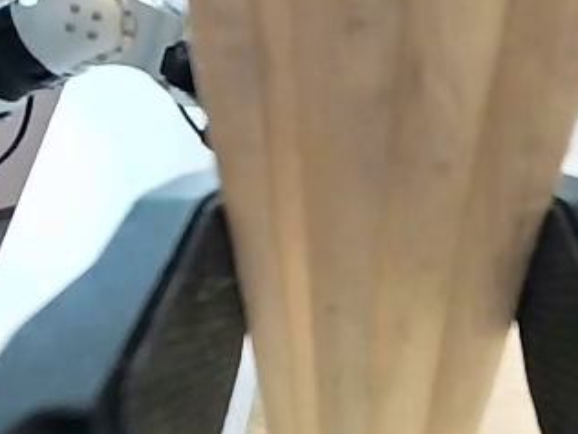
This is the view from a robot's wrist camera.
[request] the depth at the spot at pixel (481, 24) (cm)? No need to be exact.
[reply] Estimated at 6 cm.
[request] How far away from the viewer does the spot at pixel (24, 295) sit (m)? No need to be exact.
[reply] The camera is 0.38 m from the spot at pixel (24, 295).
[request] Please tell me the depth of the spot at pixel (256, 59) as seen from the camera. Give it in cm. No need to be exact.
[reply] That's 6 cm.
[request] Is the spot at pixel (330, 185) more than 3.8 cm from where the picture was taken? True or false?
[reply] True
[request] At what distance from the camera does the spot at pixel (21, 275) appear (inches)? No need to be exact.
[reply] 16 in from the camera.
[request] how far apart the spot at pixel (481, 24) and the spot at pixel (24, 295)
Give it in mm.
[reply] I get 383 mm.
